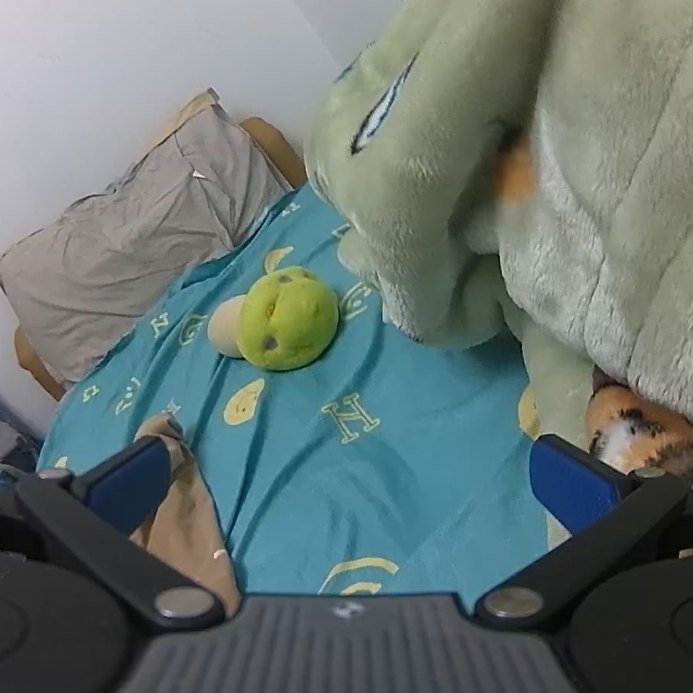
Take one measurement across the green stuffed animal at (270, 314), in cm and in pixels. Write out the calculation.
Actual size ≈ 11.2 cm
Edge pixels: (252, 286), (305, 365)
Apparent size = √((305 − 252)² + (365 − 286)²) = 95 px
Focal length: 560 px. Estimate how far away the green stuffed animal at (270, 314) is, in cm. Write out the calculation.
Distance from the camera = focal length × actual size ÷ apparent size = 560 × 11.2 ÷ 95 = 66.0 cm
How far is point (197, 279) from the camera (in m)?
1.081
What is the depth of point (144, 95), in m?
1.241
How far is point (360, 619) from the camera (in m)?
0.052
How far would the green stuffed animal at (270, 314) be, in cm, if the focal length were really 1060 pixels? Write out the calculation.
Distance from the camera = focal length × actual size ÷ apparent size = 1060 × 11.2 ÷ 95 = 125.0 cm
